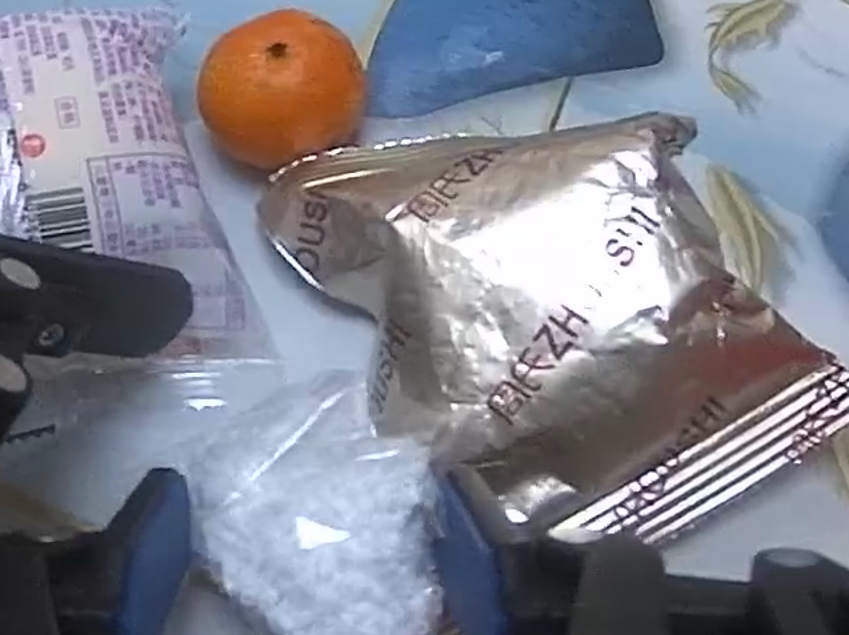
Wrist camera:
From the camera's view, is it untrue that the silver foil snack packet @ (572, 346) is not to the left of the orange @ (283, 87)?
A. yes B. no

B.

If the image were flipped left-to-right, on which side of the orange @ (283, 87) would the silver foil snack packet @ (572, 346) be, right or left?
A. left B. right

A.

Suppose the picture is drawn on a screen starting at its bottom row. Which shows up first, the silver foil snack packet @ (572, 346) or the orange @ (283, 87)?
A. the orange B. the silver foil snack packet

B.

